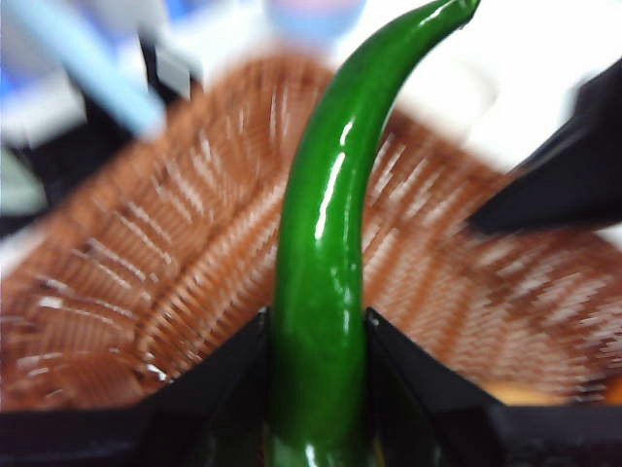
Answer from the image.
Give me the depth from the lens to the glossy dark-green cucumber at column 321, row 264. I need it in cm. Approximately 11.1 cm.
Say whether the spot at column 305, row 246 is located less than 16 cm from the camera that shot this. Yes
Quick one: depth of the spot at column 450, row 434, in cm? Its depth is about 7.1 cm.
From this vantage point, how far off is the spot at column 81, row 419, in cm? Depth: 5.6 cm.
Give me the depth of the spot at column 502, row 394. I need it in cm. 25.2 cm.
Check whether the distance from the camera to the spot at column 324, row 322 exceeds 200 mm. No
